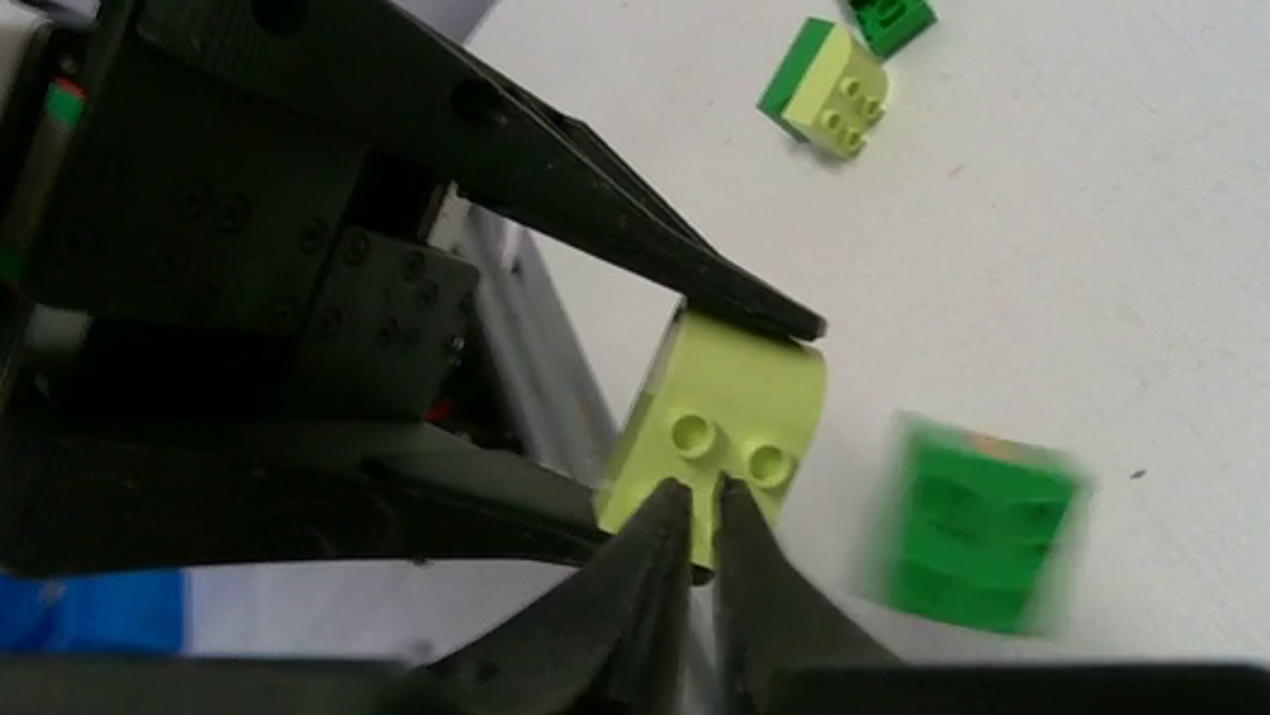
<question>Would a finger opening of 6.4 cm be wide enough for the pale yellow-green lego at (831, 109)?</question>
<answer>yes</answer>
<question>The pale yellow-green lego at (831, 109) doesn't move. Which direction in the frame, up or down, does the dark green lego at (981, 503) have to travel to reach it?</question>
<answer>up</answer>
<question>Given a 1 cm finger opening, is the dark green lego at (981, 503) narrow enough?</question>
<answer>no</answer>
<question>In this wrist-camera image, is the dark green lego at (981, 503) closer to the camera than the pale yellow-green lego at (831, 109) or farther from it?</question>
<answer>closer</answer>
